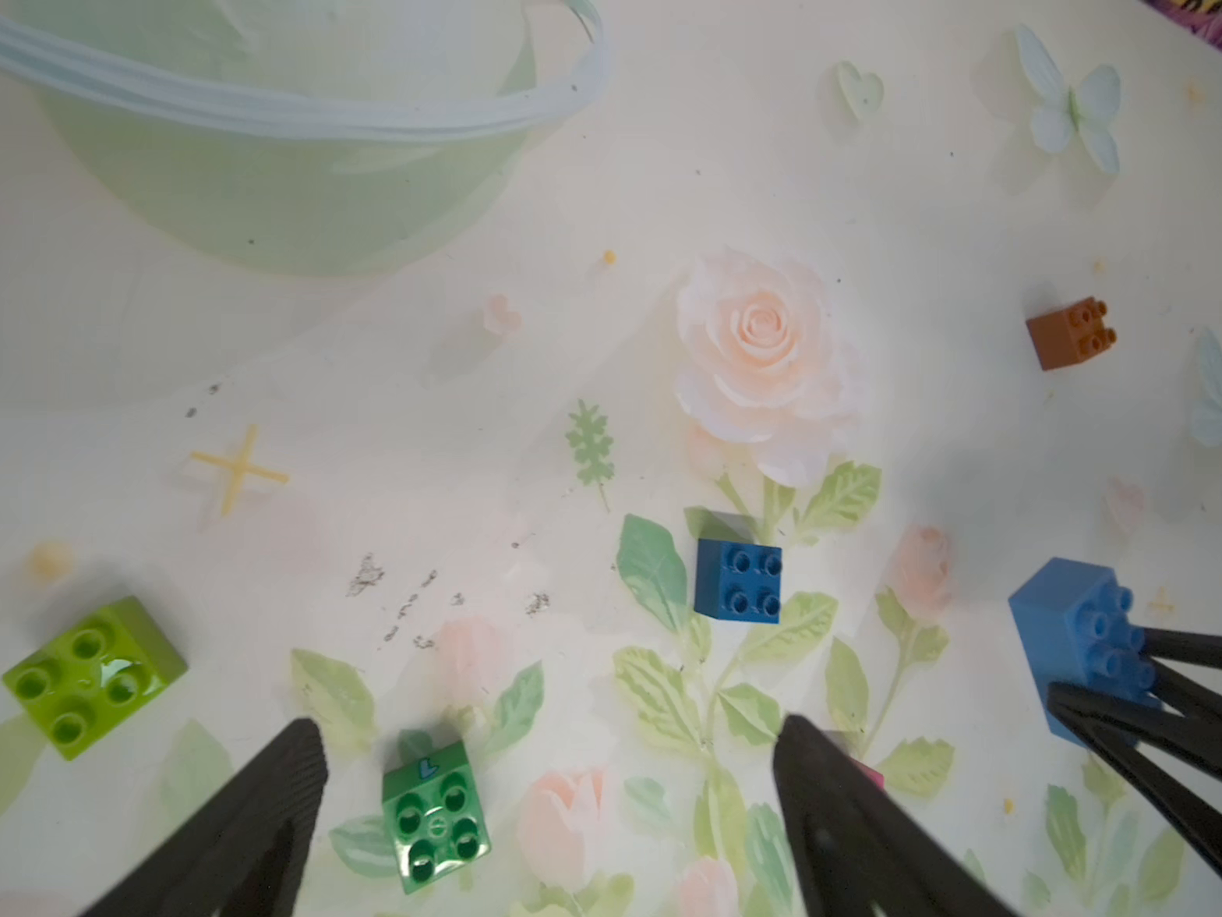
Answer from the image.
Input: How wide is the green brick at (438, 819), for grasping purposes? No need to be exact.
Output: Width-wise, the green brick at (438, 819) comes in at 3 centimetres.
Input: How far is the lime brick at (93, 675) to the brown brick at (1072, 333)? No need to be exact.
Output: Measured point to point, the lime brick at (93, 675) and the brown brick at (1072, 333) are 50 centimetres apart.
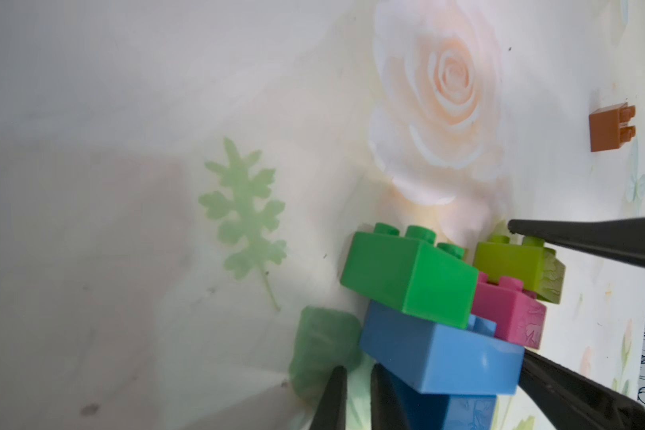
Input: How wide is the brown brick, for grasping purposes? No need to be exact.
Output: Width-wise, the brown brick comes in at 4 centimetres.
